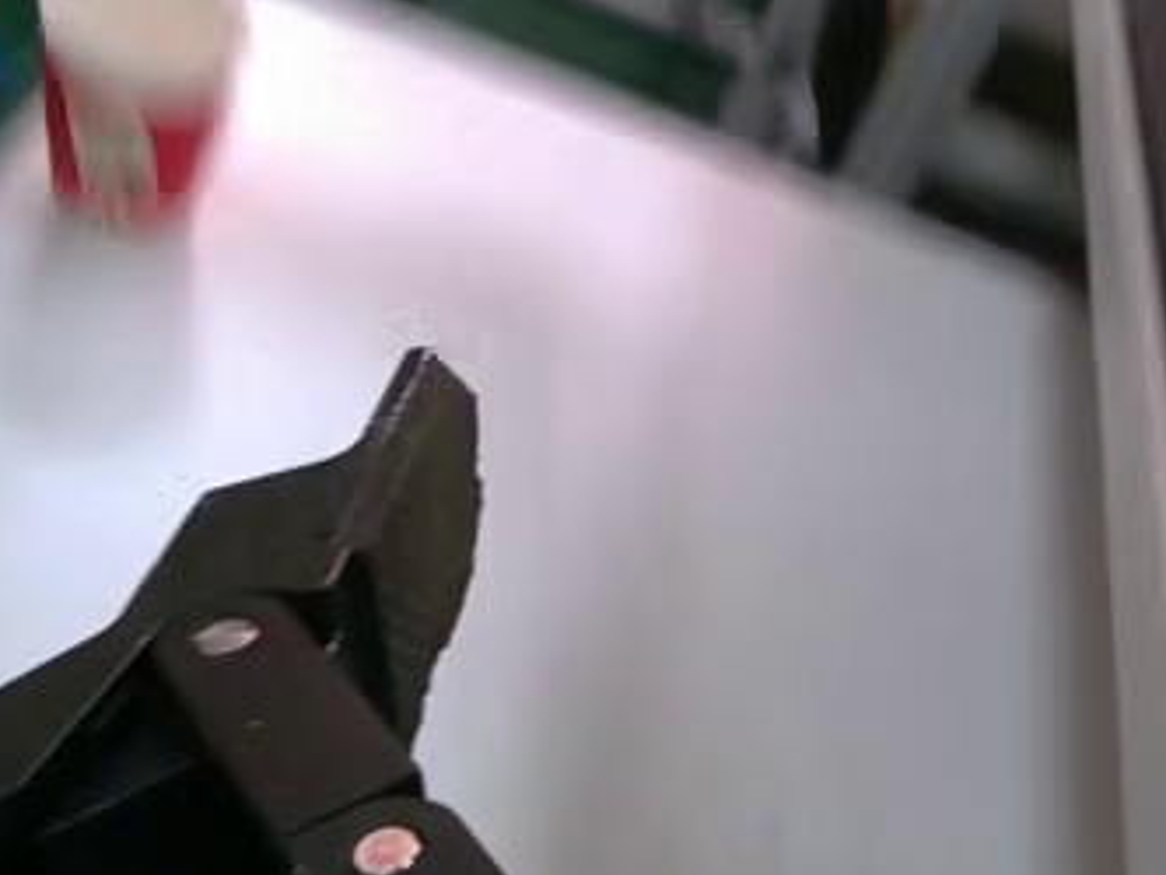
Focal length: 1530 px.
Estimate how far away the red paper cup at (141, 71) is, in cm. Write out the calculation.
True span ≈ 6.5 cm
Edges: (46, 80), (231, 64)
Span in the image = √((231 - 46)² + (80 - 64)²) = 186 px
Distance from the camera = focal length · true span / span in the image = 1530 · 6.5 / 186 = 53.5 cm
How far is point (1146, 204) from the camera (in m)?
0.498
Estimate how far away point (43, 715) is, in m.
0.097
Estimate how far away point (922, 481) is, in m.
0.673
